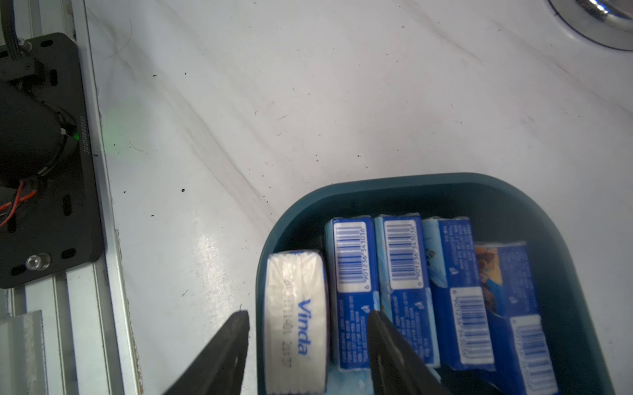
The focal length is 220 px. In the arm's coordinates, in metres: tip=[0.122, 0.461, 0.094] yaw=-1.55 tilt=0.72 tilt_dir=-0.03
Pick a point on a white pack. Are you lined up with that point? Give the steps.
White pack: at (296, 291)
Going straight down, the gripper lands at: (310, 324)
Gap right in the image ~ -0.006 m
Gap up in the image ~ 0.012 m
Image right, in the arm's axes = (cos(yaw), sin(yaw)) = (cos(-1.55), sin(-1.55)) = (0.021, -1.000)
Image up, in the arm's axes = (-sin(yaw), cos(yaw)) = (1.000, 0.021)
Move = gap right * image right + gap up * image up = -0.006 * (0.021, -1.000) + 0.012 * (1.000, 0.021) = (0.012, 0.006) m
New position = tip + move = (0.122, 0.461) + (0.012, 0.006) = (0.134, 0.467) m
Distance to move = sqrt(0.012**2 + 0.006**2) = 0.013 m
Lined up (within 0.02 m)? 0.013 < 0.02, so yes
